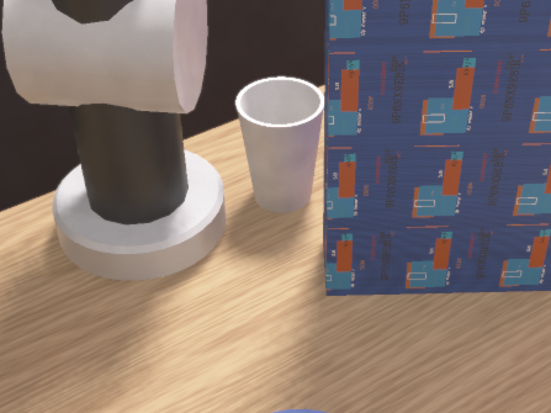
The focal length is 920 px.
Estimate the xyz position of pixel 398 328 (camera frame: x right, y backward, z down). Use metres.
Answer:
(0.087, -0.647, 0.087)

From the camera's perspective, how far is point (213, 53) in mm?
1056

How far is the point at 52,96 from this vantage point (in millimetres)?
615

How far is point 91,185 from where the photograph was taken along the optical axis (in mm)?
679

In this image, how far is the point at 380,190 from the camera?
608 millimetres

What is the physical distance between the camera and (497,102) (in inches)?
22.16

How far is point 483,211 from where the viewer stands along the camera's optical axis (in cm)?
62.0

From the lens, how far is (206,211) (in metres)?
0.696

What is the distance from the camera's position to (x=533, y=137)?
58.0 centimetres

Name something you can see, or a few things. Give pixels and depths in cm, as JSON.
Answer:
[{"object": "box", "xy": [491, 65], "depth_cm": 54.6}, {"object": "cup", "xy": [281, 146], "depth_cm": 69.3}]

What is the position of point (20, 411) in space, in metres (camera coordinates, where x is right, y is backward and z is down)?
(-0.166, -0.603, 0.133)
